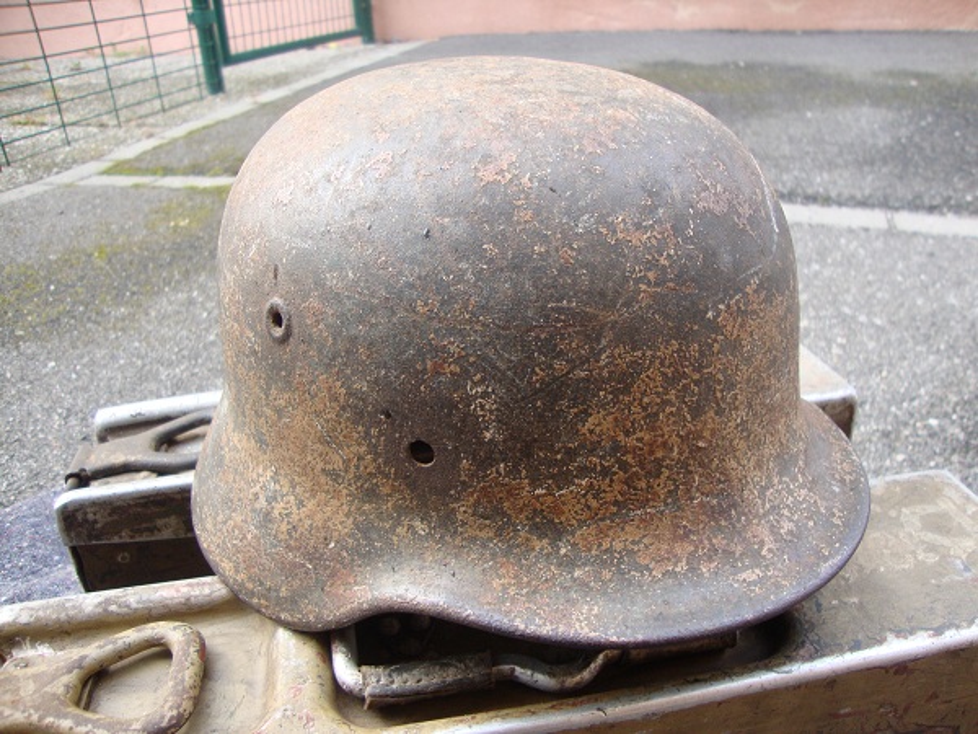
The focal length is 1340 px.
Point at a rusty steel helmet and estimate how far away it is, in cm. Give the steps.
Location: (515, 366)
Edges: (222, 238), (867, 512)
Size in the image = sqrt((867 - 222)**2 + (512 - 238)**2) = 701 px
Real size ~ 27.5 cm
Depth = focal length * real size / size in the image = 1340 * 27.5 / 701 = 52.6 cm
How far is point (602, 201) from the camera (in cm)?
51.2
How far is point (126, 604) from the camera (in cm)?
58.9
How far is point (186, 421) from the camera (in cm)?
72.9
